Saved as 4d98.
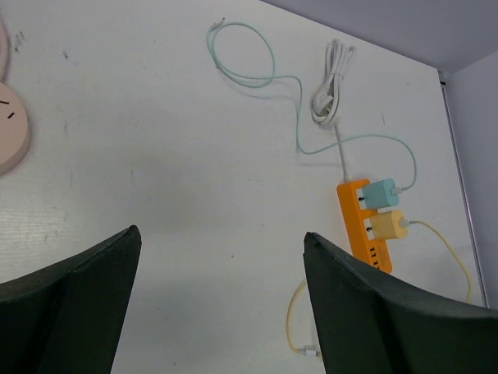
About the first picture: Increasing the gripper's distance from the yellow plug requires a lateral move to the left.
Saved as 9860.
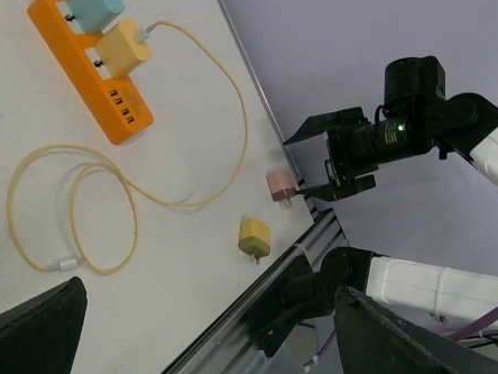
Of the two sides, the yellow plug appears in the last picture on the left.
